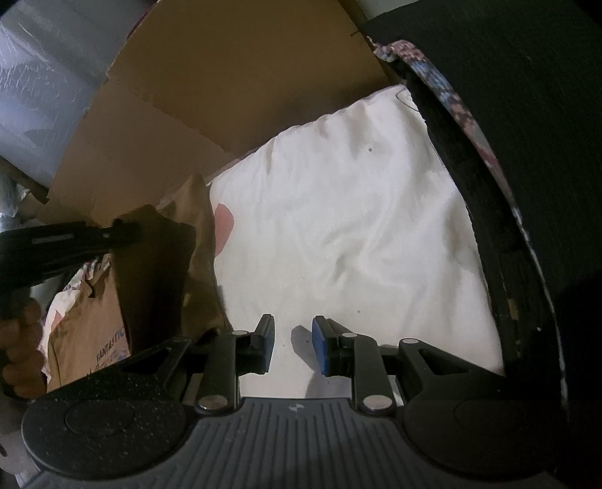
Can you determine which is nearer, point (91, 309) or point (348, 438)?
point (348, 438)

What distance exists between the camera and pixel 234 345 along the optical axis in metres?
0.09

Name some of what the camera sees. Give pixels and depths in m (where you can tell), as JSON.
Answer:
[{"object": "white pillow", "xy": [338, 225], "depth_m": 0.200}, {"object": "dark patterned cloth", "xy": [489, 112]}]

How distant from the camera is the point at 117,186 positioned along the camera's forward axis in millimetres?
449

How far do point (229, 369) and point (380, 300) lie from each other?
4.33 inches

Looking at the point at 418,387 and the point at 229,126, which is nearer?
the point at 418,387

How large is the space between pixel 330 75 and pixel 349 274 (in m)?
0.20

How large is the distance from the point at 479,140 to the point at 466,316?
0.333 ft

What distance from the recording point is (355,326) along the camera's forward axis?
0.16 m

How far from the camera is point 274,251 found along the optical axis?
229 mm

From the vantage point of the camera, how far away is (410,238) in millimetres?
165

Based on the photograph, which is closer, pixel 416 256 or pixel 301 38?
pixel 416 256

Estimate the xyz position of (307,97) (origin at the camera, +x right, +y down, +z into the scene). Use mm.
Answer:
(6, -170, 265)

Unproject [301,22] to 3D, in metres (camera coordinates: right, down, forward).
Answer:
(0.000, -0.202, 0.178)

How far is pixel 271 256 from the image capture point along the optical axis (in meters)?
0.23

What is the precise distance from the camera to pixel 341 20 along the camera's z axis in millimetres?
174

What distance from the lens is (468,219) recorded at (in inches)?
5.69

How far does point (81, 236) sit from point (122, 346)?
20.6cm
